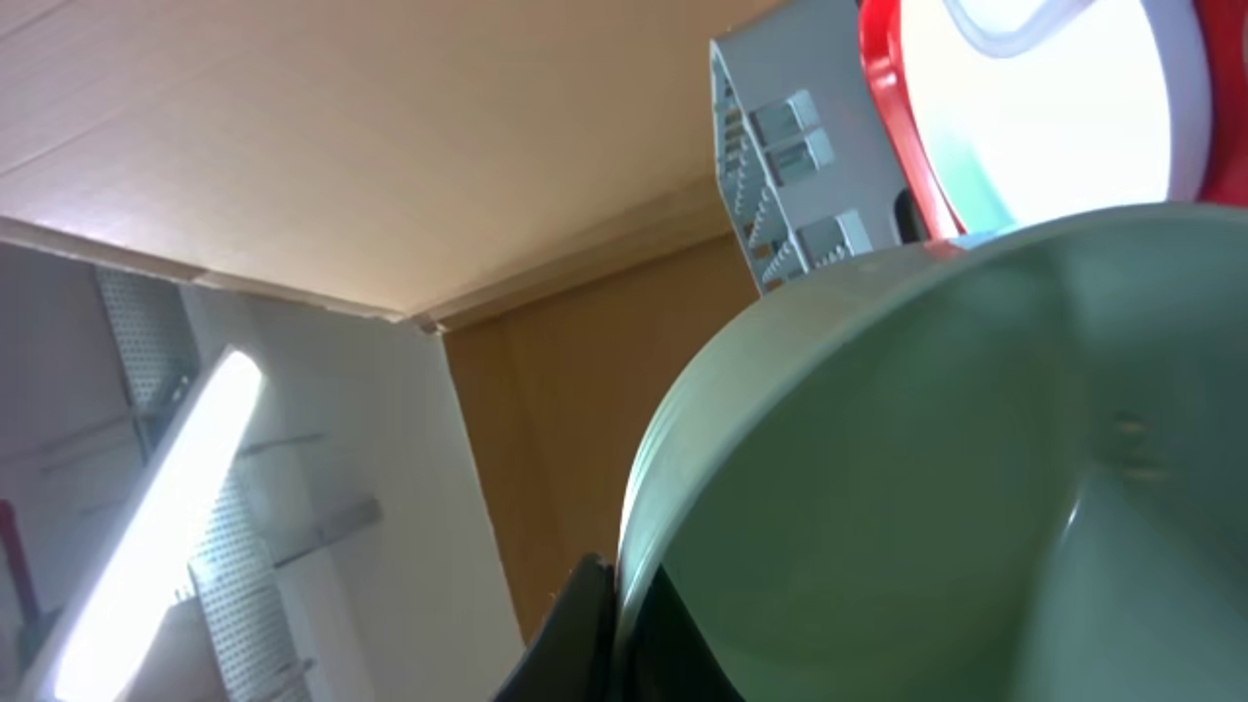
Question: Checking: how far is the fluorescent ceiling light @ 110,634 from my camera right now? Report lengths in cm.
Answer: Approximately 154.7 cm.

